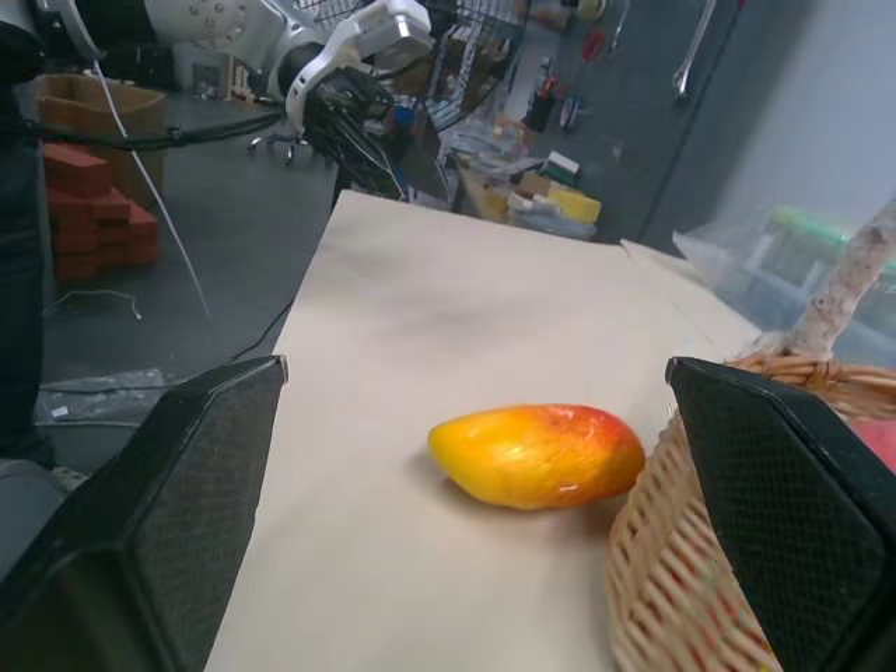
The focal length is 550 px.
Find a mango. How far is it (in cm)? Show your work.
Position in the image: (542, 455)
Opposite edges: (536, 405), (536, 508)
Size in pixels = 508 - 405 = 103 px
Real size ≈ 5.0 cm
Distance from the camera = focal length * real size / size in pixels = 550 * 5.0 / 103 = 26.7 cm
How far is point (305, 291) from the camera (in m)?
0.454
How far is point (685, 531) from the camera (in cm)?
19.4
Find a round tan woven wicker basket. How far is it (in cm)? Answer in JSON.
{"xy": [682, 616], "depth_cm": 18.7}
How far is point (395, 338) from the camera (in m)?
0.422
